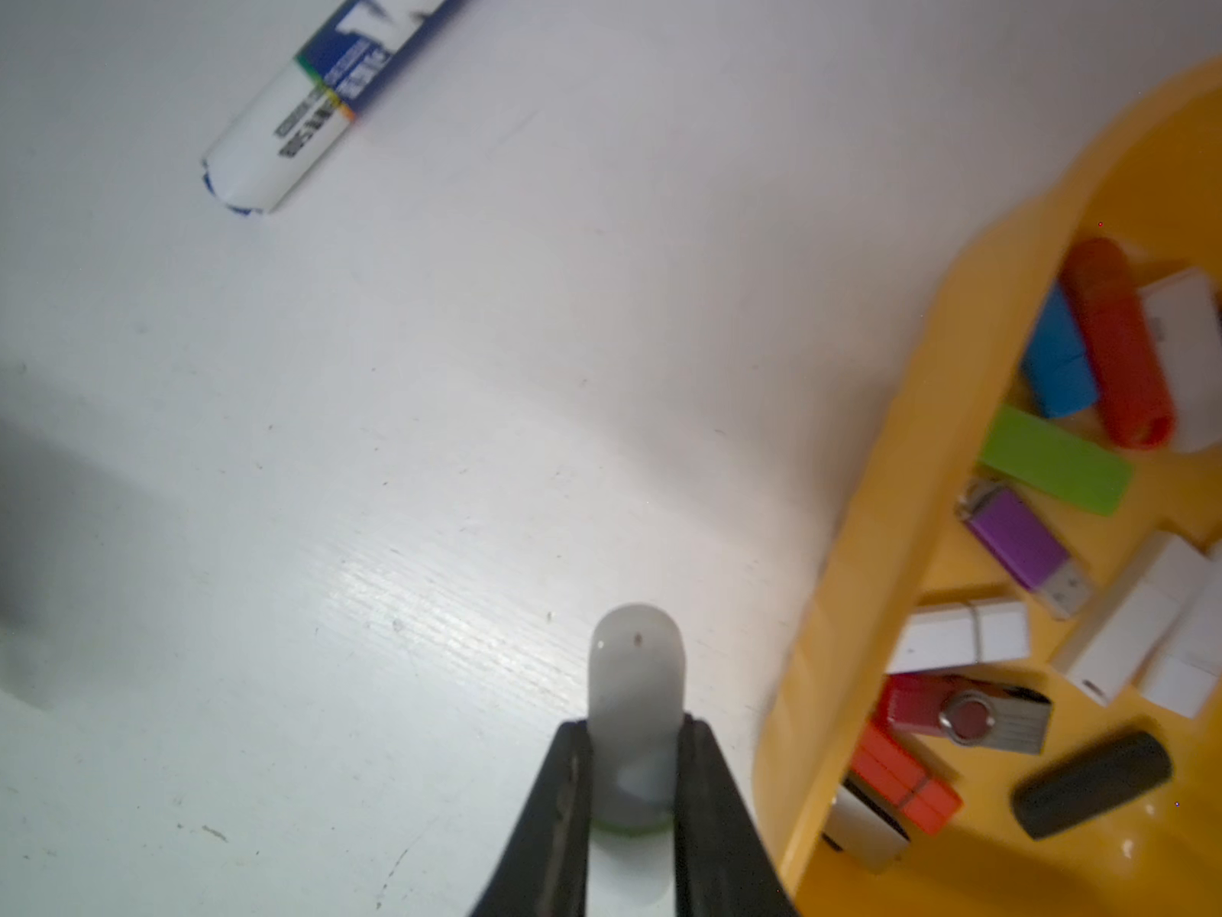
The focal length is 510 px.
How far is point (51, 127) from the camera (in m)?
0.162
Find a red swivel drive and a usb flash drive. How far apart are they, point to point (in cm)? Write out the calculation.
Red swivel drive: at (1134, 406), depth ~ 15.6 cm
Usb flash drive: at (997, 513), depth ~ 16.2 cm
Gap across the image ~ 4.9 cm
Depth gap = 16.2 - 15.6 = 0.6 cm
Distance = sqrt(gap across the image**2 + depth gap**2) = sqrt(4.9**2 + 0.6**2) = 4.9 cm
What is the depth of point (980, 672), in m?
0.177
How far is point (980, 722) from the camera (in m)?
0.168
